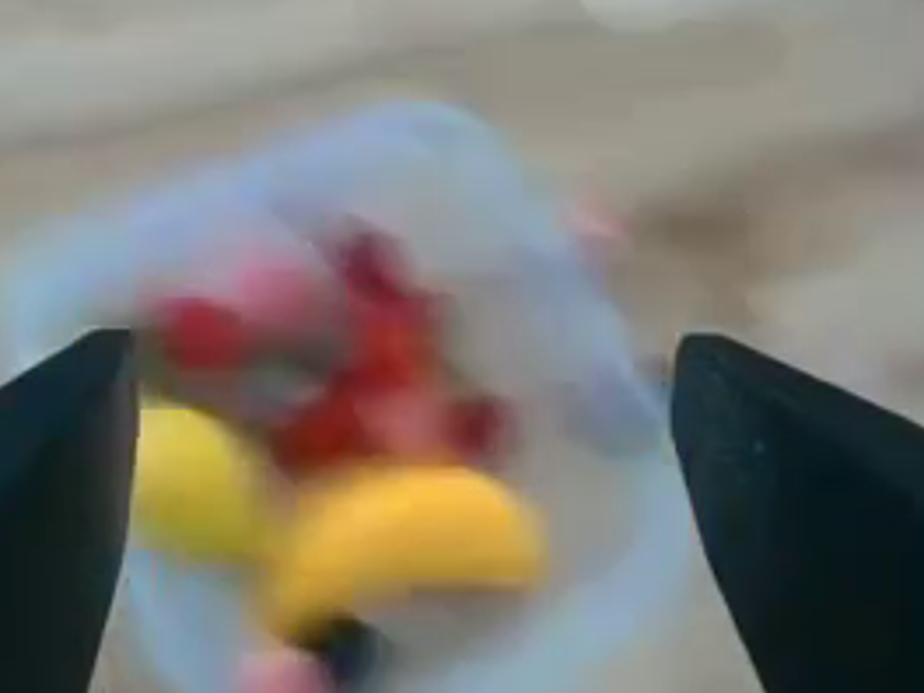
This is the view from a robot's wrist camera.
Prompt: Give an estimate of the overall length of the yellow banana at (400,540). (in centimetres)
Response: That's around 10 centimetres.

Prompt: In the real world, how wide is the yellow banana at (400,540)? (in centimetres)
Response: Looks like 4 centimetres.

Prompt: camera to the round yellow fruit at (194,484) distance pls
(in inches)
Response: Depth: 14 inches.

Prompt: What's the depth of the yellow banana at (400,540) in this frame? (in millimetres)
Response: It's about 374 millimetres away.

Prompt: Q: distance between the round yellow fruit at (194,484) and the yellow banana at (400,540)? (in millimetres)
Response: The distance is about 74 millimetres.

